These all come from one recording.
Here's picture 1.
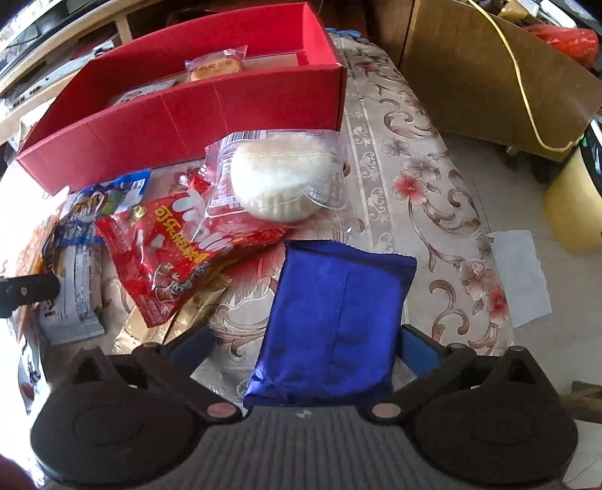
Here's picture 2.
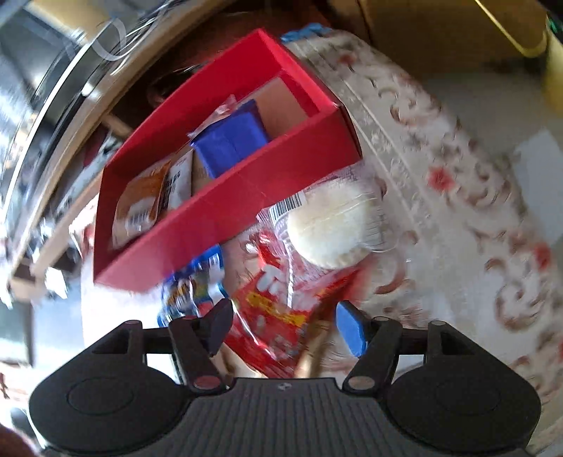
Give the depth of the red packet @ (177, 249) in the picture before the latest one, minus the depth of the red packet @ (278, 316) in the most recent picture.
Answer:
-31 mm
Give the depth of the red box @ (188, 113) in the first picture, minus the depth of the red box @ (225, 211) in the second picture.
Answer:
-41 mm
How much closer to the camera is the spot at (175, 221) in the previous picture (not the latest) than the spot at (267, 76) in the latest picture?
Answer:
127 mm
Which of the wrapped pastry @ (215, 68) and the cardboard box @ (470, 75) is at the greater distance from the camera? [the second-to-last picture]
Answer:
the cardboard box
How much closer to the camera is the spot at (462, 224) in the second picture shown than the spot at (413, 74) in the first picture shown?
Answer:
156 mm
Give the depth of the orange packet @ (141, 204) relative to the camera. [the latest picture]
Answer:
259 mm
